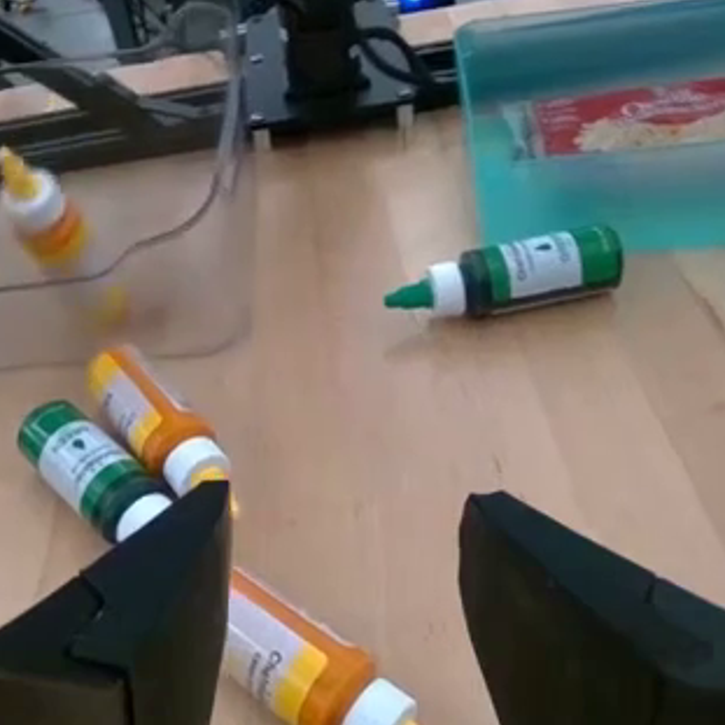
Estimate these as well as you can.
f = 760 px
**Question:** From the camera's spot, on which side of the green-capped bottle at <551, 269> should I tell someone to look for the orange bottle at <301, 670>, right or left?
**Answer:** left

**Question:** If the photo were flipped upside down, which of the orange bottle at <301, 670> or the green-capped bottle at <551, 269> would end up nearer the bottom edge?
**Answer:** the green-capped bottle

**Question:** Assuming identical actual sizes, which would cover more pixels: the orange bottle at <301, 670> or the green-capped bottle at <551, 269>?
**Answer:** the orange bottle

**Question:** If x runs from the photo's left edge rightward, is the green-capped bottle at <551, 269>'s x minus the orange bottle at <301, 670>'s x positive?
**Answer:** yes

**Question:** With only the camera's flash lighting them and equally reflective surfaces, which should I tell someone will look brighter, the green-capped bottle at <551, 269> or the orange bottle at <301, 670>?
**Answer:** the orange bottle

